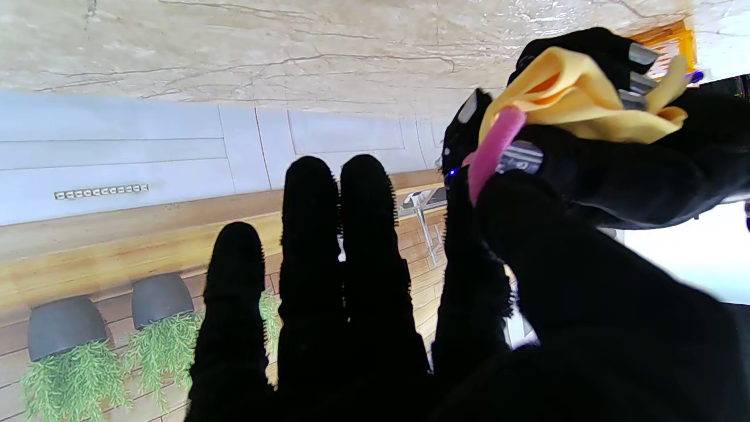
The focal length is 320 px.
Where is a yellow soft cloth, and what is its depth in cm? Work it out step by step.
Position in the image: (563, 91)
Endpoints: (583, 54), (583, 138)
Size in pixels = 138 − 54 = 84 px
Actual size ≈ 2.9 cm
Distance = focal length × actual size ÷ size in pixels = 320 × 2.9 ÷ 84 = 11.0 cm
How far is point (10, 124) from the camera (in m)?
0.291
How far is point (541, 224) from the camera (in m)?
0.072
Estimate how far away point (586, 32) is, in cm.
15.2
